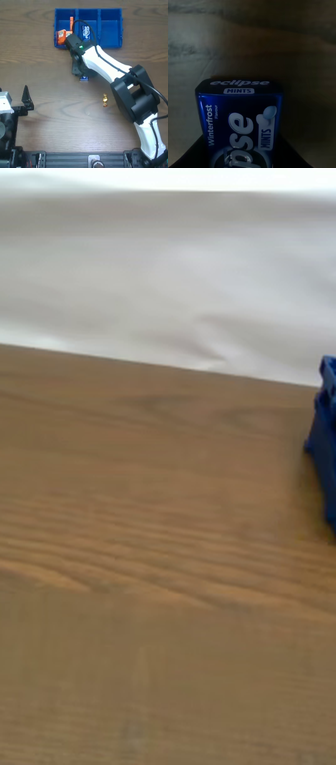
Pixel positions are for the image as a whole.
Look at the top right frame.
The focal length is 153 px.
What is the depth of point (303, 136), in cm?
10.4
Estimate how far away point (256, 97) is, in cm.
6.6
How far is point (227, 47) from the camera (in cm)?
8.5
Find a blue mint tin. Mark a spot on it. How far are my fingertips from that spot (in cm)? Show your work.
Where the fingertips would meet: pixel (245, 132), depth ≈ 9.9 cm
Blue mint tin: pixel (241, 123), depth ≈ 6.9 cm
Forward = object depth - fingertip depth = 6.9 - 9.9 = -3.0 cm
Right of the fingertips ≈ -0.2 cm
Down from the fingertips ≈ -1.3 cm
Straight-line distance = sqrt(forward^2 + right^2 + down^2) = sqrt((-3.0)^2 + (-0.2)^2 + (-1.3)^2) = 3.3 cm
